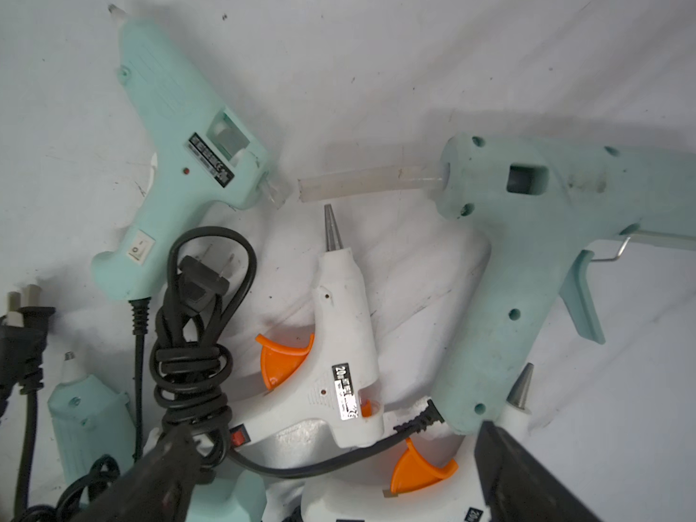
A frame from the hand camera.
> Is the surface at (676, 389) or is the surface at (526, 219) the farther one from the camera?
surface at (676, 389)
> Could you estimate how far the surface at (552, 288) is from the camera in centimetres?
15
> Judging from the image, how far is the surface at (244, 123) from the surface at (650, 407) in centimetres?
28
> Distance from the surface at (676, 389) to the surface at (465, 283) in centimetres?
14
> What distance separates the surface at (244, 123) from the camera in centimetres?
18
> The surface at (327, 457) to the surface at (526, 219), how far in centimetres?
17
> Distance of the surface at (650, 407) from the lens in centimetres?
19
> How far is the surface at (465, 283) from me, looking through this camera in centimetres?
19
